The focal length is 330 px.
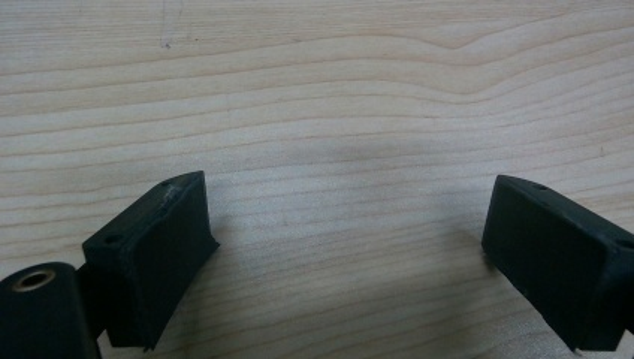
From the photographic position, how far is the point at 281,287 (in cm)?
9.5

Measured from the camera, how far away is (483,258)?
9.8cm

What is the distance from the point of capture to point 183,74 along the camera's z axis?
0.130 metres

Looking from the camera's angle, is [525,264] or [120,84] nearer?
[525,264]

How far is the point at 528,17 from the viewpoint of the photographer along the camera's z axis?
14.7 cm

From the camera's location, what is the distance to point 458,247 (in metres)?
0.100

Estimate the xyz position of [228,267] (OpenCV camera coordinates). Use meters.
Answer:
(-0.027, 0.026, 0.098)

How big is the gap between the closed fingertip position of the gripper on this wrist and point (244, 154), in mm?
39

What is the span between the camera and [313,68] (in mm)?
132

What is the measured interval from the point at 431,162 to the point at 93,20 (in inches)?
6.18

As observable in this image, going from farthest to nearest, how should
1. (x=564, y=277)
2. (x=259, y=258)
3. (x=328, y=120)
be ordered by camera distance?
(x=328, y=120)
(x=259, y=258)
(x=564, y=277)

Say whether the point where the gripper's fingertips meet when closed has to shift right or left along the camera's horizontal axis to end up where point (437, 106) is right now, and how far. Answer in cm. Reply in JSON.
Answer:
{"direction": "right", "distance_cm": 3.6}

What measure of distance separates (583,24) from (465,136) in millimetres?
89

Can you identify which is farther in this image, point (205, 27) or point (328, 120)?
point (205, 27)

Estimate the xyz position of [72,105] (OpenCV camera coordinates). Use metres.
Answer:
(-0.093, -0.028, 0.123)

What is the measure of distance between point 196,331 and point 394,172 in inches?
3.06

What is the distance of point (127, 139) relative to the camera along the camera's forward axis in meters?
0.117

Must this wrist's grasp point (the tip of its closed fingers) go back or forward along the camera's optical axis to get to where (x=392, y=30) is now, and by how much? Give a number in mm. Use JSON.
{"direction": "forward", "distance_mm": 28}

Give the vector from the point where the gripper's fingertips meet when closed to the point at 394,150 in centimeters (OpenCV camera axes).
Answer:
(1.8, -1.8, 0.2)

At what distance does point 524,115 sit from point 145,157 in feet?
0.458

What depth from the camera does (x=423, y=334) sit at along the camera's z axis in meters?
0.089

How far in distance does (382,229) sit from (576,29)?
132 mm

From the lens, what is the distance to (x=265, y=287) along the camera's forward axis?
9.5 centimetres

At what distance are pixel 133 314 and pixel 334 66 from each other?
0.110 meters

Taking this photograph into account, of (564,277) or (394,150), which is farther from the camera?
(394,150)

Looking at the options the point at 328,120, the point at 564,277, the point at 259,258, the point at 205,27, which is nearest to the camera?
the point at 564,277

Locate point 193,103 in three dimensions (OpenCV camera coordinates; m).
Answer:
(-0.047, -0.029, 0.124)
